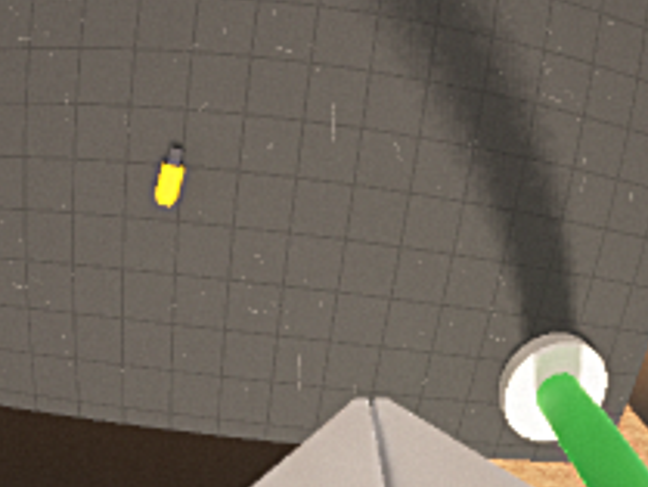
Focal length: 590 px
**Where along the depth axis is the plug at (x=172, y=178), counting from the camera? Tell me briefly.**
Roughly 0.386 m from the viewpoint.

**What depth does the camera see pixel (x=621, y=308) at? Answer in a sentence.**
I'd say 0.438 m.

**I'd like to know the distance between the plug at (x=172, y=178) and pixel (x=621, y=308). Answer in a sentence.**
It's about 0.357 m.

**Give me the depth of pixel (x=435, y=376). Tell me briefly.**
Somewhere near 0.447 m.

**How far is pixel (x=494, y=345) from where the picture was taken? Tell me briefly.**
0.442 m or so.

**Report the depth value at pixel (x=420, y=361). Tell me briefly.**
Roughly 0.442 m.

